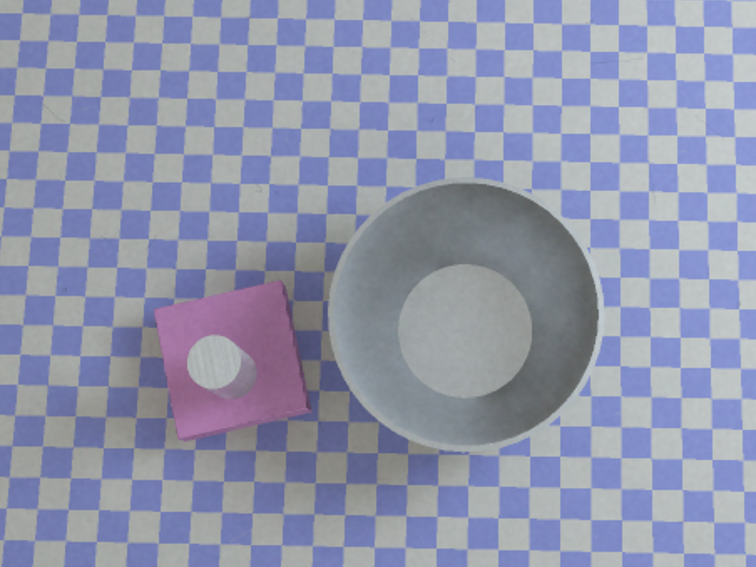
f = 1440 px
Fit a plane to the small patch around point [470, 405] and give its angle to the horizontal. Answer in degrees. 52°
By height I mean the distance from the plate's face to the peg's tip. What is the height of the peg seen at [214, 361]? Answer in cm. 6 cm
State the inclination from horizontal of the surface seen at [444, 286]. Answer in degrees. 0°
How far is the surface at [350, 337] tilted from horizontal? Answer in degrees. 72°
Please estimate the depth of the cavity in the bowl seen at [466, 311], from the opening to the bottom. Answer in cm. 7 cm
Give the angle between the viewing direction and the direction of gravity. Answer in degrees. 10°
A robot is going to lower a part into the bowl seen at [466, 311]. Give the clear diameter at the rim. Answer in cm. 13 cm
